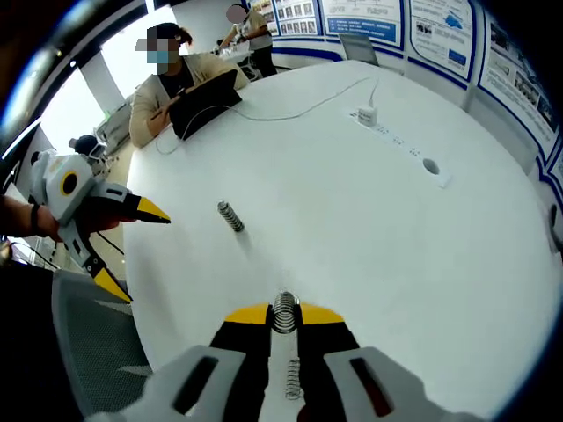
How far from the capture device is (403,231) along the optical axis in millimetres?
213

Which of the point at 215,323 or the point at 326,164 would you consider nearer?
the point at 215,323

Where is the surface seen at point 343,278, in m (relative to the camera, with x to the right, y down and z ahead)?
(0.068, 0.070, 0.199)

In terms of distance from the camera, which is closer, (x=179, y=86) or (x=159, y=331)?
(x=159, y=331)

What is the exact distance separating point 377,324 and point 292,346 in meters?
0.098

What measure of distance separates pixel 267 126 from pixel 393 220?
32.2 centimetres

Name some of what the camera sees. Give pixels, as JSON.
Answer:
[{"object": "held spring", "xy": [283, 309]}]

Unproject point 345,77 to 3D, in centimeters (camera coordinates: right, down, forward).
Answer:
(22.3, -51.9, 51.6)

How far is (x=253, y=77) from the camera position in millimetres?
1862

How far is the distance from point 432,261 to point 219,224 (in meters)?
0.307

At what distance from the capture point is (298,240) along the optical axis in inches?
9.14

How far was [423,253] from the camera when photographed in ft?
0.631

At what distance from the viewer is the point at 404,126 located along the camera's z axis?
0.329m

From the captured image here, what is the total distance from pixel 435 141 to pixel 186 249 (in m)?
0.545

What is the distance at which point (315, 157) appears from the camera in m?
0.303

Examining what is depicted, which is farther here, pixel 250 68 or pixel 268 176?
pixel 250 68

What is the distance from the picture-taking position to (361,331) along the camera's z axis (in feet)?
0.538

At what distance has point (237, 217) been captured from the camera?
0.769 ft
